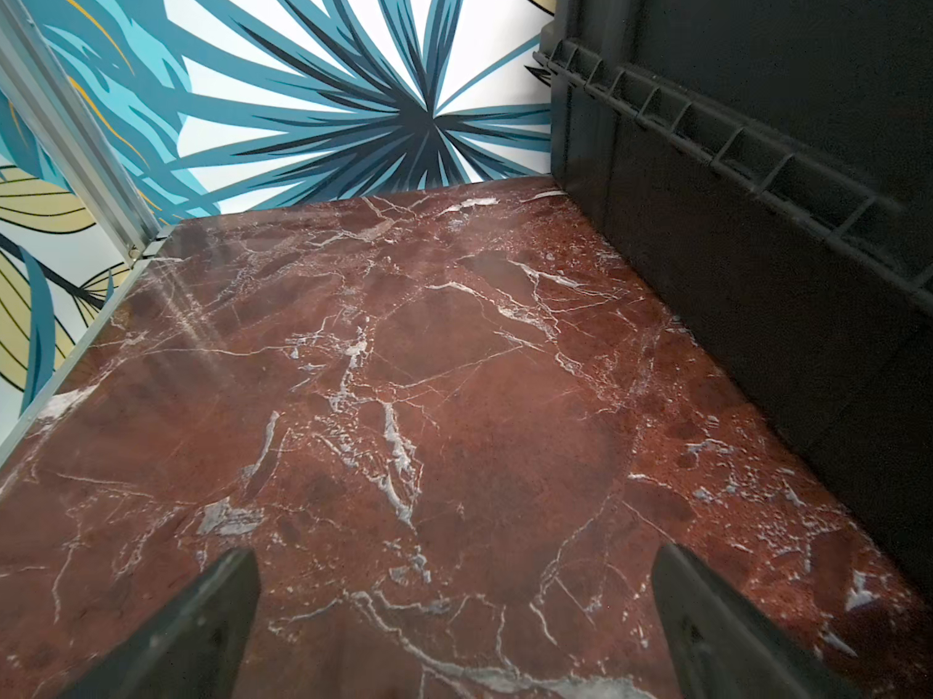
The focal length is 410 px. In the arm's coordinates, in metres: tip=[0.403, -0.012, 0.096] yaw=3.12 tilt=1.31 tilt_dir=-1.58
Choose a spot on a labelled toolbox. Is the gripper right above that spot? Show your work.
Labelled toolbox: at (801, 115)
Going straight down, the gripper lands at: (468, 658)
Offset right in the picture ~ 0.126 m
Offset up in the picture ~ 0.119 m
Picture right, in the arm's axes = (cos(yaw), sin(yaw)) = (cos(3.12), sin(3.12)) = (-1.000, 0.022)
Picture up, in the arm's axes = (-sin(yaw), cos(yaw)) = (-0.022, -1.000)
Move = offset right * picture right + offset up * picture up = 0.126 * (-1.000, 0.022) + 0.119 * (-0.022, -1.000) = (-0.129, -0.116) m
Target = tip + move = (0.403, -0.012) + (-0.129, -0.116) = (0.274, -0.128) m
Length of the move = sqrt((-0.129)**2 + (-0.116)**2) = 0.173 m
Lined up (within 0.02 m)? 0.173 >= 0.02, so no
